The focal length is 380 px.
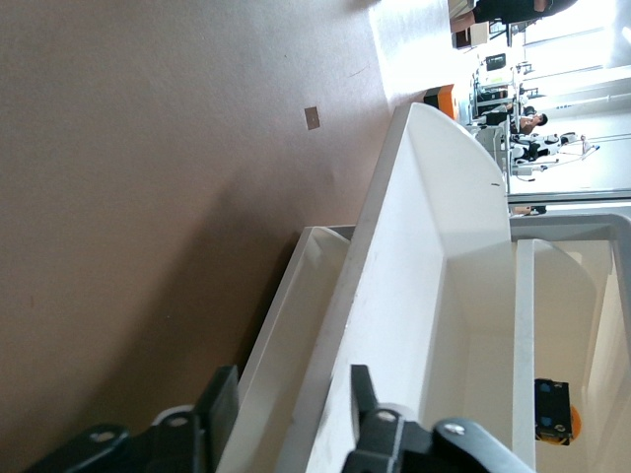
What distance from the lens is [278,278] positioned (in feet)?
1.263

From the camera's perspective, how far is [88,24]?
0.226 m

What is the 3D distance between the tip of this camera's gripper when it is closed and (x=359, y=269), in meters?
0.062

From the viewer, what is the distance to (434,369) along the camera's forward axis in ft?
1.041

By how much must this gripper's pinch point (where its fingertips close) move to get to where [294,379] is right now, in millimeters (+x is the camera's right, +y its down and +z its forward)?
(-13, 70, 198)

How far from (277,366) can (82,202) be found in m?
0.207

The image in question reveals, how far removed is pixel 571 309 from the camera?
371 millimetres

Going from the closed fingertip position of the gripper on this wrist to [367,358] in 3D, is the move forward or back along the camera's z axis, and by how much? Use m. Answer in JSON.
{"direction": "forward", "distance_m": 0.057}

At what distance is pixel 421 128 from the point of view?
0.269m

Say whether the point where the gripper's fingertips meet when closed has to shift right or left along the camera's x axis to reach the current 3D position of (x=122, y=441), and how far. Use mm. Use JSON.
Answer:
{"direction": "left", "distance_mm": 45}

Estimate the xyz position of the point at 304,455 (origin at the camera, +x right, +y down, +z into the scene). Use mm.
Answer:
(-5, 81, 143)

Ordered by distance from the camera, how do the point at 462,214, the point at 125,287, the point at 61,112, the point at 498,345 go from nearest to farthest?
the point at 61,112
the point at 125,287
the point at 462,214
the point at 498,345

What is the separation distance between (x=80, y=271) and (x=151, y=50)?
6.20 inches

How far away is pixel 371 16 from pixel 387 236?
538 millimetres

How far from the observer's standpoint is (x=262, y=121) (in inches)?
14.56

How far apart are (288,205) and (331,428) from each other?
0.265m

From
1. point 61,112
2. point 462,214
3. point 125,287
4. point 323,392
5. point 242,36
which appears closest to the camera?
point 323,392

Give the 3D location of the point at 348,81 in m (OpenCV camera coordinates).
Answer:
(0.043, -0.229, 0.548)

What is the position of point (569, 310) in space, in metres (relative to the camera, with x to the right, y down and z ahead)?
(0.247, 0.069, 0.374)

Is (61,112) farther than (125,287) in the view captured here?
No

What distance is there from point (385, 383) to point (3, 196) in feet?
0.764

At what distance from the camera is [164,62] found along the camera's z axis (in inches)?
10.71

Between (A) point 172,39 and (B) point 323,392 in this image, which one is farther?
(A) point 172,39

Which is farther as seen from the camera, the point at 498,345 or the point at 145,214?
the point at 498,345

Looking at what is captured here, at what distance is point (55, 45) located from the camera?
0.210 m

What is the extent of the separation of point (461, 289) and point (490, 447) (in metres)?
0.301

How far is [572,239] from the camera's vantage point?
0.313 meters
